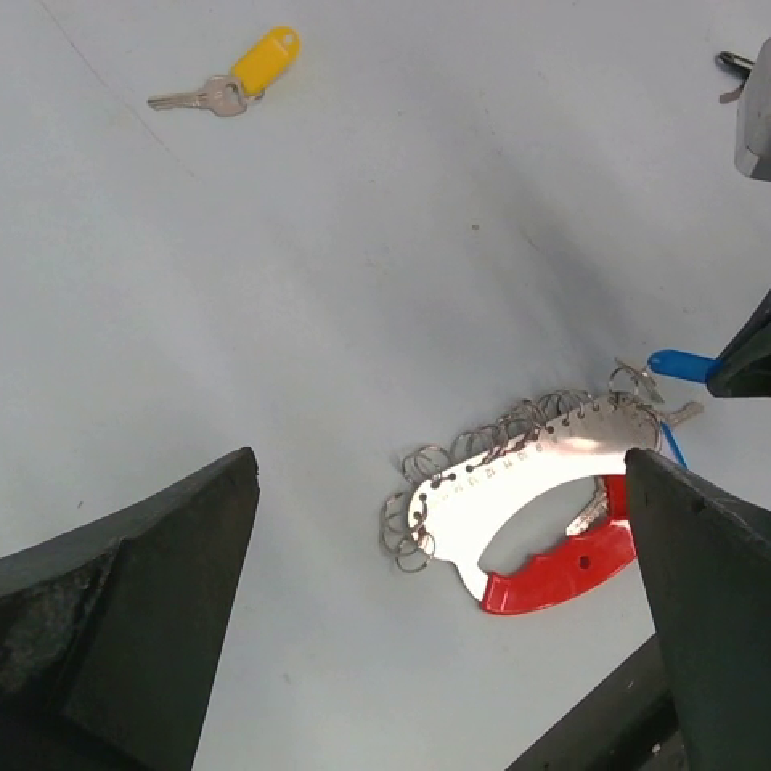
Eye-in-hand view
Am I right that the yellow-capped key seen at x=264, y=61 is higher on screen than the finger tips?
Yes.
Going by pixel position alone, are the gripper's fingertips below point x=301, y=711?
No.
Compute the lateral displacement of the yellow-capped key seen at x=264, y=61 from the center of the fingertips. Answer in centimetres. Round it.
About 10 cm left.
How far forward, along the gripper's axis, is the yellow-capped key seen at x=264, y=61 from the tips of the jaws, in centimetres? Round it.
Something like 30 cm.
